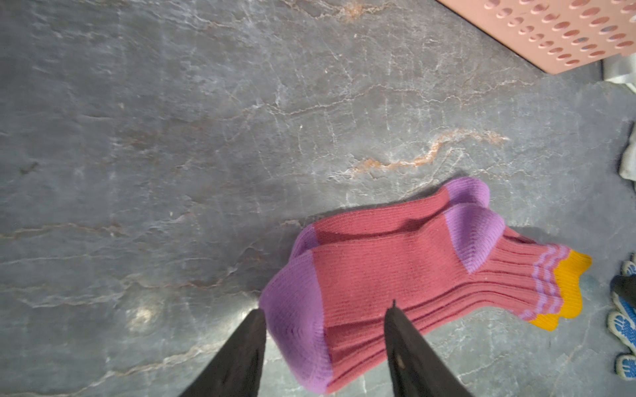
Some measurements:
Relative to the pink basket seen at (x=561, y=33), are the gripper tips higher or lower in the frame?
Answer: lower
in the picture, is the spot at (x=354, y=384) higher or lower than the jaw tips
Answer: lower
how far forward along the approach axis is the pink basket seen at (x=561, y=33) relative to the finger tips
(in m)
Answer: ~0.157 meters
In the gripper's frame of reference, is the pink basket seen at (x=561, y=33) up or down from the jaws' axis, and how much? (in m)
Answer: up: 0.117 meters
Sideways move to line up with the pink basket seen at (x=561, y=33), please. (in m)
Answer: right: 0.199 meters
